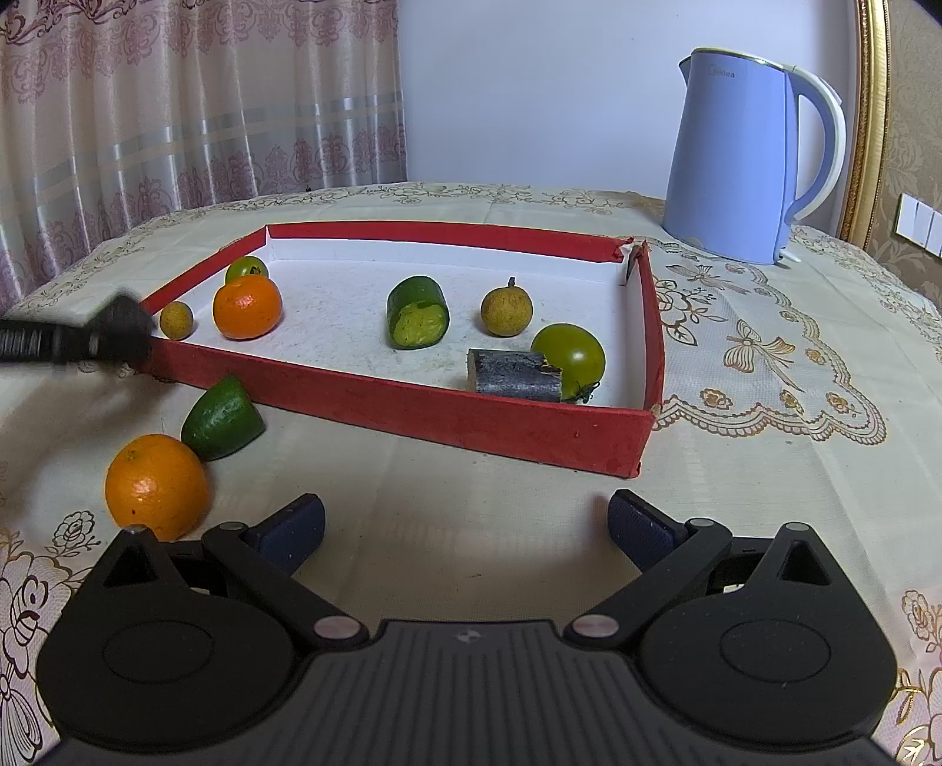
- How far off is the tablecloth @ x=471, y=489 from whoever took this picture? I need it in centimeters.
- 16.5 centimeters from the camera.
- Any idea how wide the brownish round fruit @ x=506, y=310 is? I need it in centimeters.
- About 3.1 centimeters.
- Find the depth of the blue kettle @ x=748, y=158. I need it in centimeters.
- Its depth is about 33.0 centimeters.
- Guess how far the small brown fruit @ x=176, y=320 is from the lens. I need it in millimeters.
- Maybe 245 millimeters.
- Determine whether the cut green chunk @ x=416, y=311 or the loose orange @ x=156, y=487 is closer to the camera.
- The loose orange is closer.
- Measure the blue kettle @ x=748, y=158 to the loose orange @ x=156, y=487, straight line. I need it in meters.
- That's roughly 0.517 meters.
